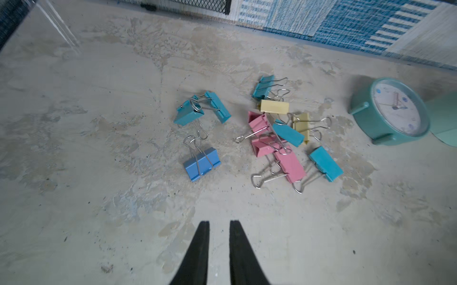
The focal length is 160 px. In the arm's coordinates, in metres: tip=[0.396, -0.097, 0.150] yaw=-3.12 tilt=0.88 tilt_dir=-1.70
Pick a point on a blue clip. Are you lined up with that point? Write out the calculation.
Blue clip: at (202, 163)
Going straight down, the gripper lands at: (203, 218)
Offset right in the image ~ -0.006 m
Offset up in the image ~ 0.068 m
Image right, in the arm's axes = (cos(yaw), sin(yaw)) = (cos(-3.12), sin(-3.12)) = (-1.000, -0.022)
Image up, in the arm's axes = (-sin(yaw), cos(yaw)) = (0.022, -1.000)
Move = offset right * image right + offset up * image up = -0.006 * (-1.000, -0.022) + 0.068 * (0.022, -1.000) = (0.007, -0.068) m
Goal = tip + move = (0.396, -0.097) + (0.007, -0.068) = (0.403, -0.165) m
Distance to move = sqrt(0.007**2 + (-0.068)**2) = 0.068 m
Lined up (within 0.02 m)? 0.068 >= 0.02, so no
